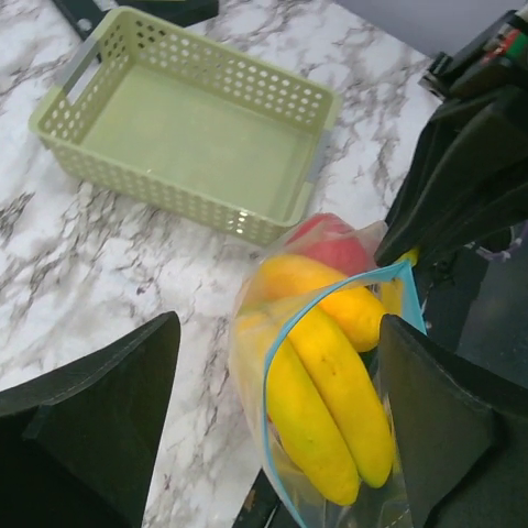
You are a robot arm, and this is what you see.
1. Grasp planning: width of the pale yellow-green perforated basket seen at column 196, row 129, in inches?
11.8 inches
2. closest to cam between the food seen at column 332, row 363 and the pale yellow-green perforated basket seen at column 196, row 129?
the food
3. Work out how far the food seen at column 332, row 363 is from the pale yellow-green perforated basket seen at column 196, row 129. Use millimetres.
411 millimetres
